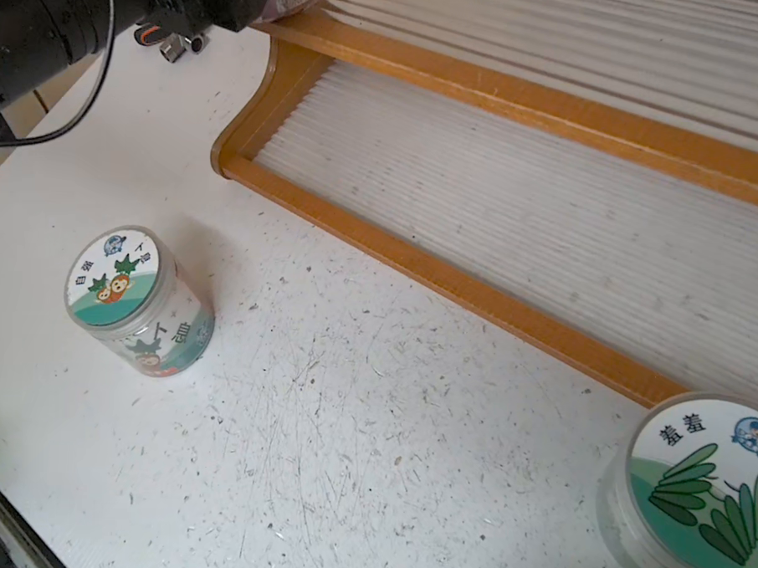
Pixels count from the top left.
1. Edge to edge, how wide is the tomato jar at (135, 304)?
A grasp on the tomato jar at (135, 304) requires a jaw opening of about 0.074 m.
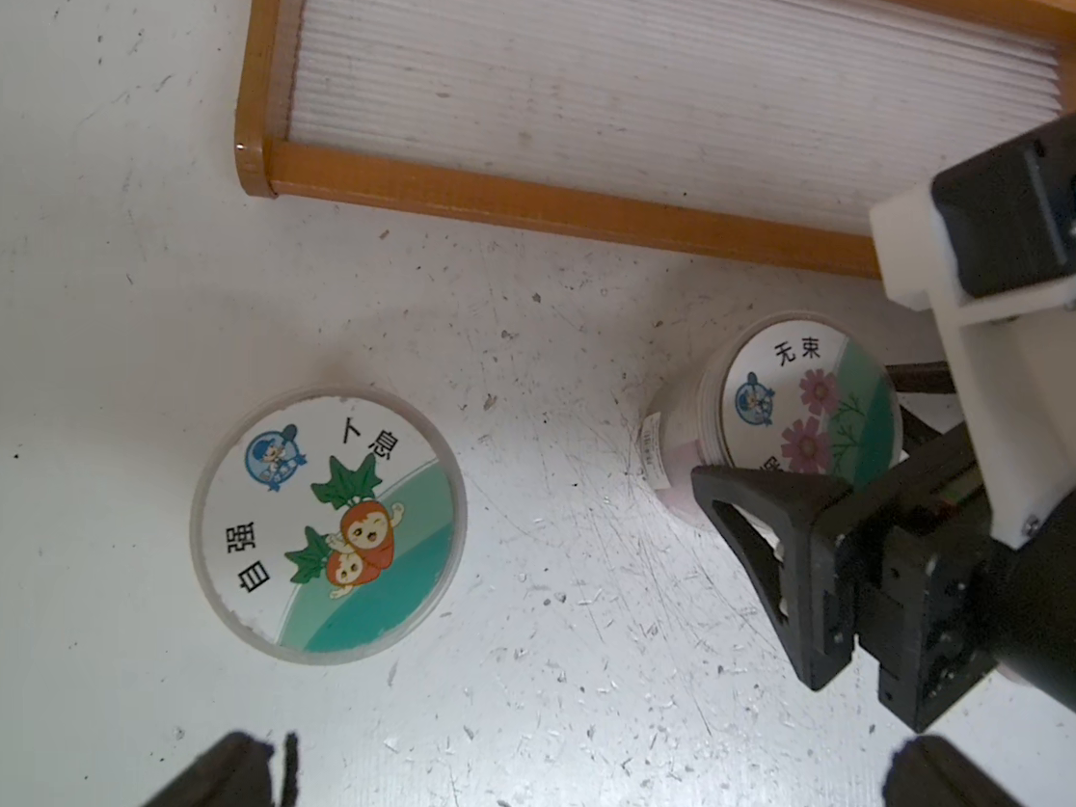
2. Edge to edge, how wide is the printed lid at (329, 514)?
A grasp on the printed lid at (329, 514) requires a jaw opening of about 0.081 m.
